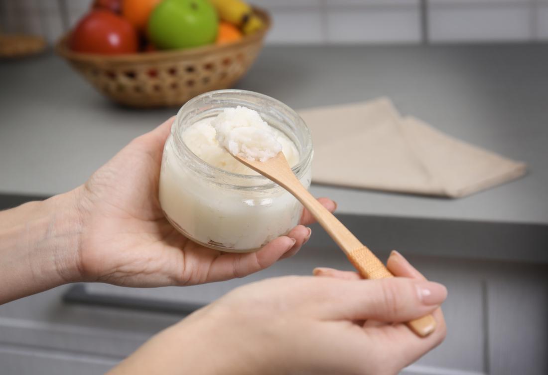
The longest measurement of the fruit in basket at (104, 34) is around sixty-eight millimetres.
The distance from the camera to the fruit in basket at (104, 34) comes out to eight hundred eighty-six millimetres.
Of the cloth napkin at (398, 153) and the wooden spoon at (333, 229), the one nearer the lens is the wooden spoon.
